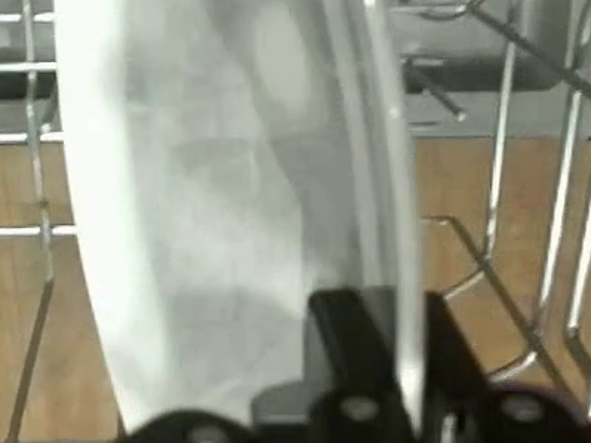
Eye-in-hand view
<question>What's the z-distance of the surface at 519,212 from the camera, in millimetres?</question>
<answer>From the viewpoint of this photo, the surface at 519,212 is 1164 millimetres away.</answer>
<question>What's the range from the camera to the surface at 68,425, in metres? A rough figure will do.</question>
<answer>Looking through the camera, the surface at 68,425 is about 1.23 metres away.</answer>
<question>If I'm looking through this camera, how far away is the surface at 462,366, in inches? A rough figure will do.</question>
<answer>The surface at 462,366 sits 6 inches from the camera.</answer>
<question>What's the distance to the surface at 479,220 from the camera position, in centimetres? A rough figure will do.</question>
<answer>The surface at 479,220 sits 116 centimetres from the camera.</answer>
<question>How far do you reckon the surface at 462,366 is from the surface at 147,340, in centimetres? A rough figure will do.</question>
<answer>The segment joining the surface at 462,366 and the surface at 147,340 has a length of 14 centimetres.</answer>
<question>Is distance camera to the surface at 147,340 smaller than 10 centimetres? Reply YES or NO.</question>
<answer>NO</answer>
